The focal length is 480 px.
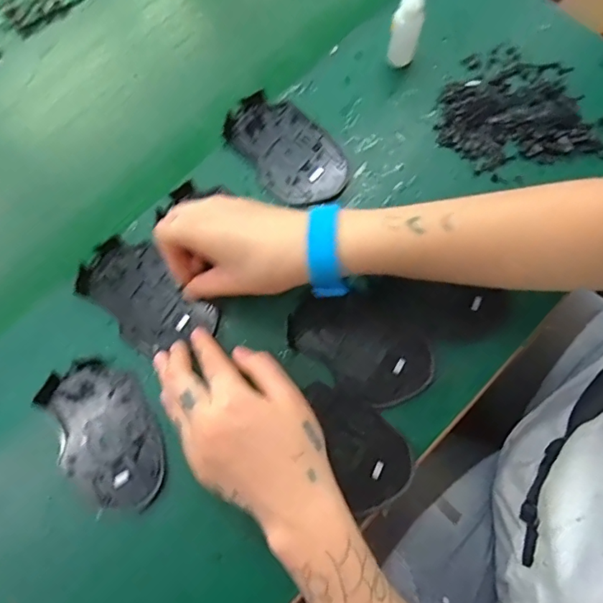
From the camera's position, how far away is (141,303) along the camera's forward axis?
1.286 feet

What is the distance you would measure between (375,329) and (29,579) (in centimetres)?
31.0

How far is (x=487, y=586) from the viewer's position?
0.449 m

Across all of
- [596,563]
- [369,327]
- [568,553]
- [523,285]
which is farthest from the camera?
[369,327]

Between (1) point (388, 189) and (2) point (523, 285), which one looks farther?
(1) point (388, 189)

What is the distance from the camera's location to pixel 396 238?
1.010 ft

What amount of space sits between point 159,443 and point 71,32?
16.16 inches

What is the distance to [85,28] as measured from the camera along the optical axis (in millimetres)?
480

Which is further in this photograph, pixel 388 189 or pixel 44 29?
pixel 44 29

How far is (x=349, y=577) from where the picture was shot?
295 mm

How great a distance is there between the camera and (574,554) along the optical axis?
0.866 feet

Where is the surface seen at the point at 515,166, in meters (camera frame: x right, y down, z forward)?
(0.184, -0.116, 0.416)

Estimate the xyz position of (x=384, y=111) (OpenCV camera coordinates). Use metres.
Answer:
(0.074, -0.170, 0.434)

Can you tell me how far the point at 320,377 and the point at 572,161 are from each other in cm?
28.7

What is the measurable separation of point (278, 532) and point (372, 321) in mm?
163

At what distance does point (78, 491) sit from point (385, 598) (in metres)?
0.228

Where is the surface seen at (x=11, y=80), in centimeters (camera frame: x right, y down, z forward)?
(-28.4, -21.6, 47.3)

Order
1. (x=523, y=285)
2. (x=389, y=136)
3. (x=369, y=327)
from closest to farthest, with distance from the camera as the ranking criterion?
(x=523, y=285), (x=369, y=327), (x=389, y=136)

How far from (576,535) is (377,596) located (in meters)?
0.123

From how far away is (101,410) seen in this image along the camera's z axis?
369mm

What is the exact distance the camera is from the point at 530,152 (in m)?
0.417

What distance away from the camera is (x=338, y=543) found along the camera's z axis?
297 millimetres

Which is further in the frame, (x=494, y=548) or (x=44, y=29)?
(x=44, y=29)
